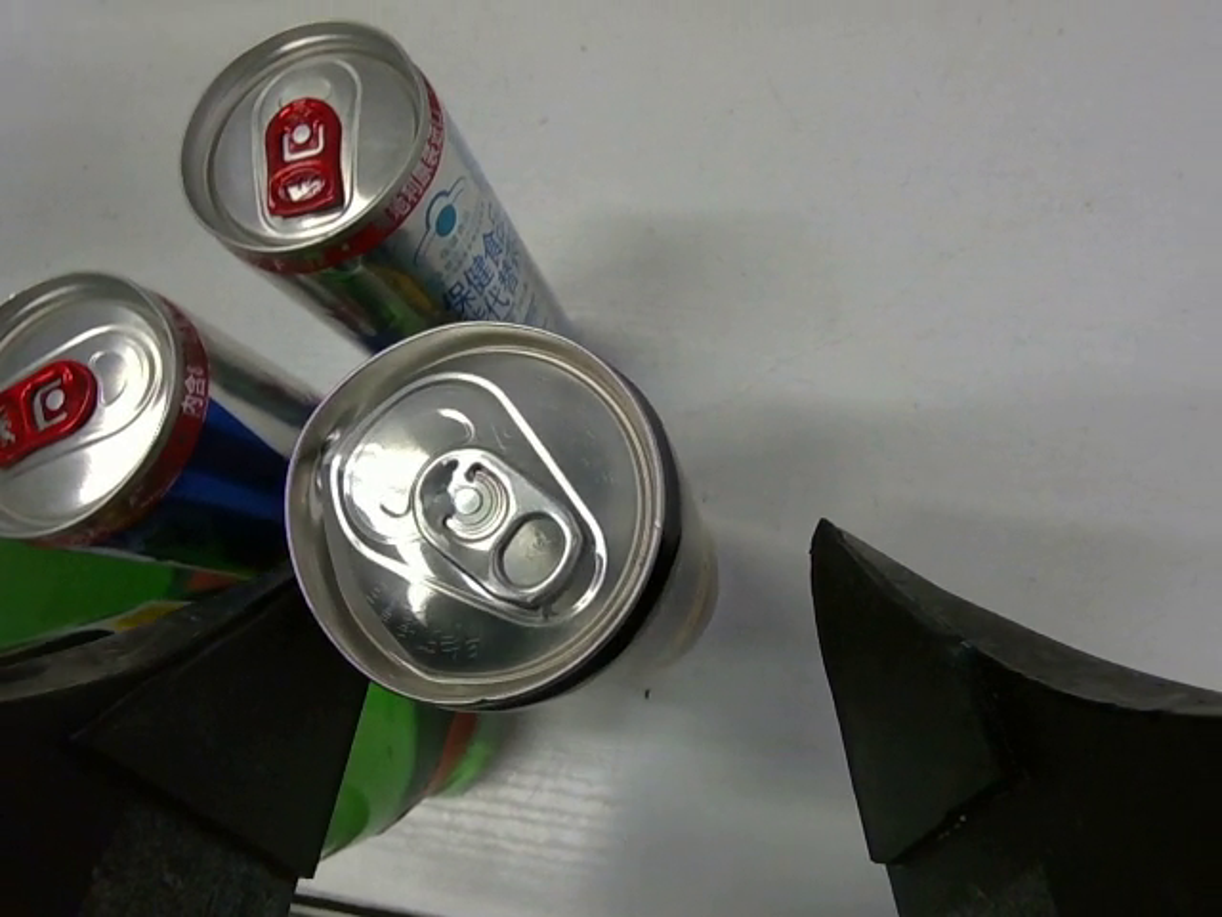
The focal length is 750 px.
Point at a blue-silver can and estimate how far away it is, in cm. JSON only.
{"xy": [149, 430], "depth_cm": 13.2}
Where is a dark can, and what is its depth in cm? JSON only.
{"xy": [499, 535], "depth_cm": 10.0}
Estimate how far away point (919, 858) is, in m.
0.09
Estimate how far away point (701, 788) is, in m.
0.23
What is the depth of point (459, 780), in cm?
23.3
